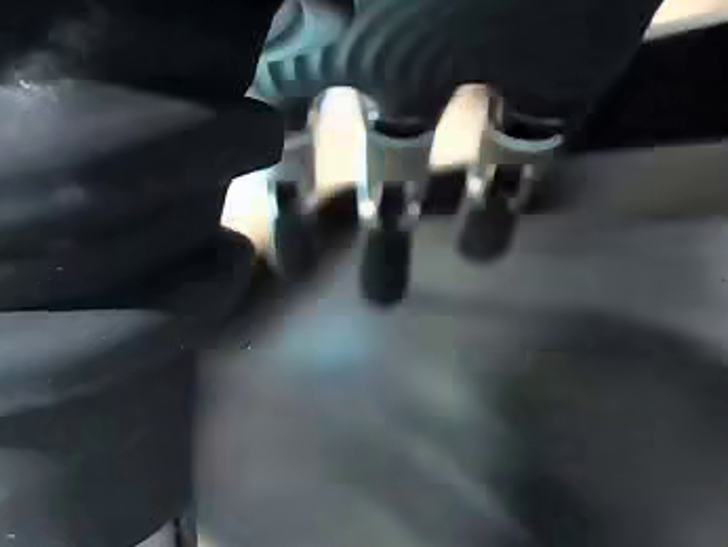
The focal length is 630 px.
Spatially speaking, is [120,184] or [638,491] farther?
[638,491]

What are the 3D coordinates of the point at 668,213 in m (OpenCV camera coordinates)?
(0.072, -0.014, 0.162)

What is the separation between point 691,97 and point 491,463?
9.8 cm

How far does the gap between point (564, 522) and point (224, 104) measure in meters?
0.12

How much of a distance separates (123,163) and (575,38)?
62 millimetres

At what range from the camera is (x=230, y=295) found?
0.231 feet

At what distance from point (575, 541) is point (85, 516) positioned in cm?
10.8

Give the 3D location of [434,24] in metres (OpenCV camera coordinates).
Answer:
(0.008, -0.030, 0.083)

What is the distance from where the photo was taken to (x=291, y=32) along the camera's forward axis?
7.6cm

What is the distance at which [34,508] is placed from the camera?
0.211 ft

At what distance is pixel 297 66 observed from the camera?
0.09 metres

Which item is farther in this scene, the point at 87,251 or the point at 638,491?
the point at 638,491

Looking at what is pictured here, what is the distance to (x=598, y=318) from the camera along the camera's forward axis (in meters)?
0.16

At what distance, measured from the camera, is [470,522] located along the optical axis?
0.487 ft

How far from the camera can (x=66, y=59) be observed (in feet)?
0.15

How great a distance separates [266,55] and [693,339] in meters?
0.11

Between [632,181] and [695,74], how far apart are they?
2.6 cm

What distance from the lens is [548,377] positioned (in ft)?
0.51

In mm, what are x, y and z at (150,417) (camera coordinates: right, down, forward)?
(-24, 16, 69)

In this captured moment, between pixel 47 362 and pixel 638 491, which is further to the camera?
pixel 638 491

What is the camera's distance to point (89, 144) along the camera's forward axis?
4.8 centimetres
